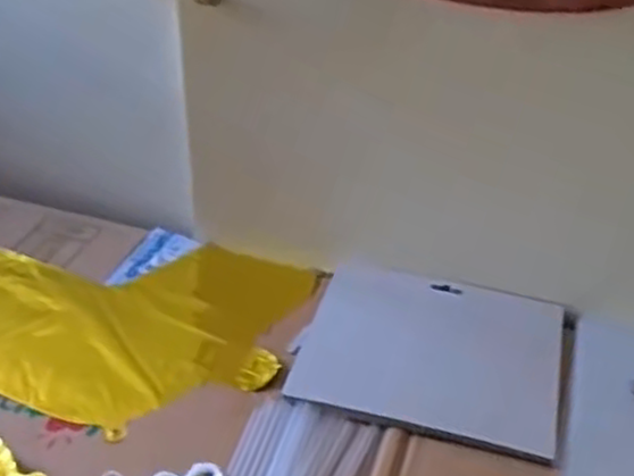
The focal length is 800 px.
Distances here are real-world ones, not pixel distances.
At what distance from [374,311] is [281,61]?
0.218 metres

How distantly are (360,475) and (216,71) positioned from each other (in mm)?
329

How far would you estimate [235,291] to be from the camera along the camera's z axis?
0.787 m

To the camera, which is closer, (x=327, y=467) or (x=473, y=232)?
(x=327, y=467)

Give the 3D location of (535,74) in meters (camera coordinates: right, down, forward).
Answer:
(0.187, -0.140, 0.679)

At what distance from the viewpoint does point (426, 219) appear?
0.717m

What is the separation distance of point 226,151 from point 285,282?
177 mm

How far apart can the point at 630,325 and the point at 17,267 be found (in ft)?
1.734

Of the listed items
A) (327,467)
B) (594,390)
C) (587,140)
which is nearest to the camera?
(327,467)

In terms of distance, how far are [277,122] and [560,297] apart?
0.295 meters

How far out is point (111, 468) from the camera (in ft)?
1.717

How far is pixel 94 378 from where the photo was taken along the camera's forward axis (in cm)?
59.3

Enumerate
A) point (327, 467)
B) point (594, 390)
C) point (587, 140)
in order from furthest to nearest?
point (587, 140) → point (594, 390) → point (327, 467)

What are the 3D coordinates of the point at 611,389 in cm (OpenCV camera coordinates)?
(22.4, 11.5, 60.0)

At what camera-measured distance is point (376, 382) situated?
605mm

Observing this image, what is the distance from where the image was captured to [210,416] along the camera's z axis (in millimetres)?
562

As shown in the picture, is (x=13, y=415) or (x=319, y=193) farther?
(x=319, y=193)

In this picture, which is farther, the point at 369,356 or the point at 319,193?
the point at 319,193

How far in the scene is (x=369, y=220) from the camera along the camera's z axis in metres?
0.719

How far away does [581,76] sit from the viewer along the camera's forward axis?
0.676 meters

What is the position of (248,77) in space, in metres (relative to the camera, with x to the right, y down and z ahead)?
(-0.055, -0.130, 0.657)

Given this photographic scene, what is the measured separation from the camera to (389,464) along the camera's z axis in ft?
1.772

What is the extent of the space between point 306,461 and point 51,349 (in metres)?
0.218
